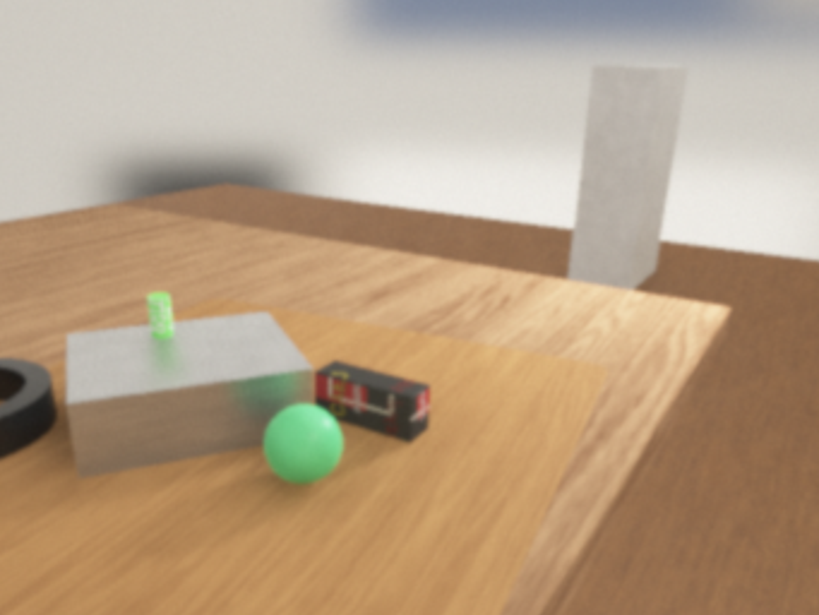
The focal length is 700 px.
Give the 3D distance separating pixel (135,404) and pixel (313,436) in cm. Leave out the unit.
10

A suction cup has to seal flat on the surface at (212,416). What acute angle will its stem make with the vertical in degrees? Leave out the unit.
90

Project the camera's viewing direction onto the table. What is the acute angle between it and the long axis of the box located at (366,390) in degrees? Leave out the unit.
61

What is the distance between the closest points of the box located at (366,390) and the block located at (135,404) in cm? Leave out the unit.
1

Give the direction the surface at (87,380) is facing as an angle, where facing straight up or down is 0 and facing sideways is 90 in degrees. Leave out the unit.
0

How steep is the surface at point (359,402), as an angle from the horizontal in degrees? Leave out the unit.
90

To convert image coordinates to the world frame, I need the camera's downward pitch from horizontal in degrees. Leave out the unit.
18

